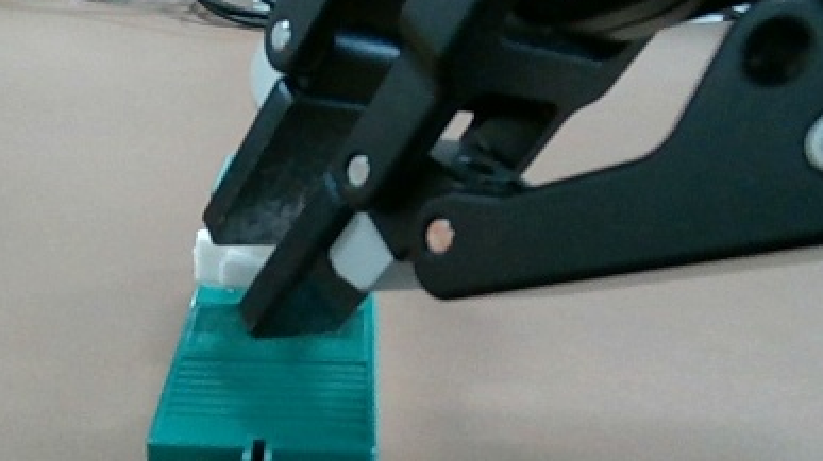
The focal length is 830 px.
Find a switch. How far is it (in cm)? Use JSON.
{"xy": [260, 419], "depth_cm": 15.8}
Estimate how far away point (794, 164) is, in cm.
8.4
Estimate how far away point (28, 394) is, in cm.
21.0
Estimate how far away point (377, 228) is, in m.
0.138
